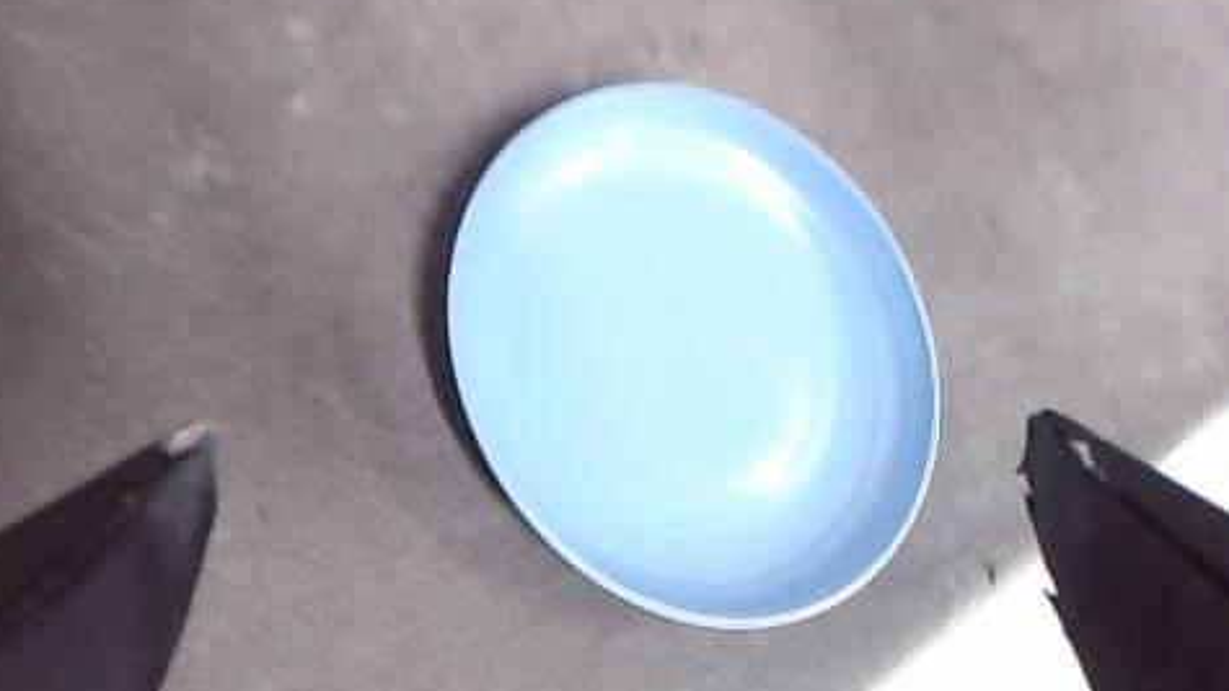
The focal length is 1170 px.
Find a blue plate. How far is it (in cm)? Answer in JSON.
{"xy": [694, 340], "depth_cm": 44.6}
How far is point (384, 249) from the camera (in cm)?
40.9
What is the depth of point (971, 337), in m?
0.514
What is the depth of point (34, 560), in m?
0.093
